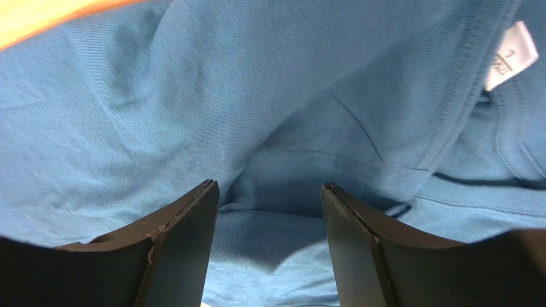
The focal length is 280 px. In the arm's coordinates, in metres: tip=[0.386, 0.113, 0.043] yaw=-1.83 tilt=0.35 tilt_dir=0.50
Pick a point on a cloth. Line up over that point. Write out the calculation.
Cloth: pixel (274, 96)
Going straight down, the gripper lands at: (279, 155)
Gap right in the picture: about -0.002 m
Gap up in the picture: about 0.042 m
Picture right, in the arm's axes = (cos(yaw), sin(yaw)) = (cos(-1.83), sin(-1.83)) = (-0.256, -0.967)
Picture up, in the arm's axes = (-sin(yaw), cos(yaw)) = (0.967, -0.256)
Move = gap right * picture right + gap up * picture up = -0.002 * (-0.256, -0.967) + 0.042 * (0.967, -0.256) = (0.041, -0.009) m
Target = tip + move = (0.386, 0.113) + (0.041, -0.009) = (0.427, 0.104) m
Distance to move = sqrt(0.041^2 + (-0.009)^2) = 0.042 m
Lined up already (within 0.02 m)? 0.042 >= 0.02, so no
